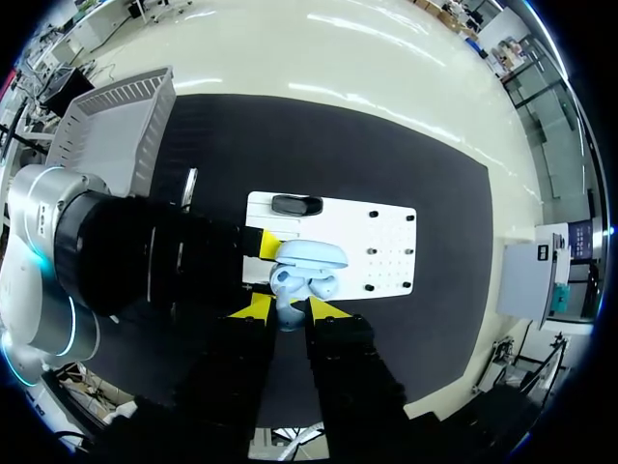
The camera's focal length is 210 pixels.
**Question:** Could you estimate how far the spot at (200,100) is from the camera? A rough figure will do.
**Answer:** about 29 cm

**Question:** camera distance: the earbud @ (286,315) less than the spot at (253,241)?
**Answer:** yes

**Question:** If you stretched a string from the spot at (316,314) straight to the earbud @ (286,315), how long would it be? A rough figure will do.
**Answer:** about 2 cm

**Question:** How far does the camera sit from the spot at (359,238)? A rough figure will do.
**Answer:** about 31 cm

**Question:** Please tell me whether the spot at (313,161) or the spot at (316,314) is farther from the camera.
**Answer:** the spot at (313,161)

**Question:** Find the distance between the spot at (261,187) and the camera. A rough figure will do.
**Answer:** about 30 cm

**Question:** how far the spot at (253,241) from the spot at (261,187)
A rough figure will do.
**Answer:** about 18 cm

